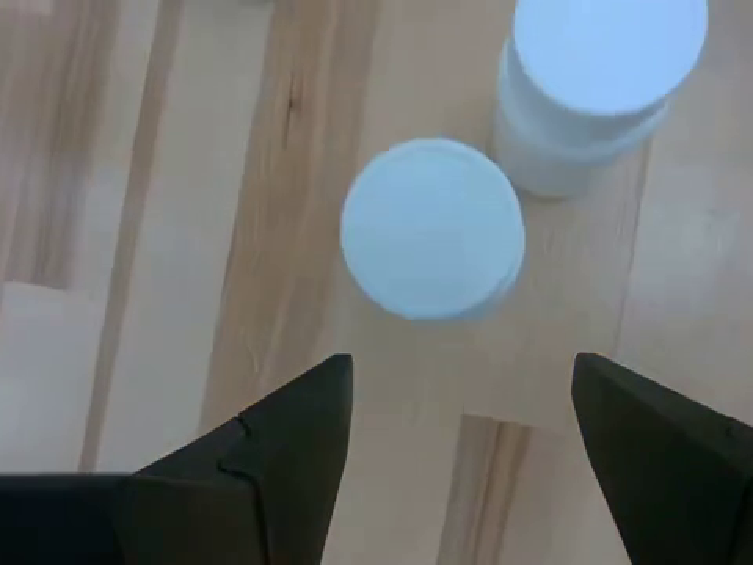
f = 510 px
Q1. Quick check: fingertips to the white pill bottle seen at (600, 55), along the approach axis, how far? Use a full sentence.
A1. Along the gripper's pointing direction, the white pill bottle seen at (600, 55) lies ahead of the fingertips by 1.1 centimeters.

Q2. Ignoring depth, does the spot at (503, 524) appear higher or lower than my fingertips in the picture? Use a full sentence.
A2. The spot at (503, 524) is lower in the picture.

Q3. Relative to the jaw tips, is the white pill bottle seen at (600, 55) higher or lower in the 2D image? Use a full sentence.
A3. The white pill bottle seen at (600, 55) is higher in the 2D image.

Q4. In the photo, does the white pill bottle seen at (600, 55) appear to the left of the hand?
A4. No.

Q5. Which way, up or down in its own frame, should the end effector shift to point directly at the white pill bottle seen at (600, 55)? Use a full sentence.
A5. To aim directly at the white pill bottle seen at (600, 55), the end effector must shift, in its own frame, up.

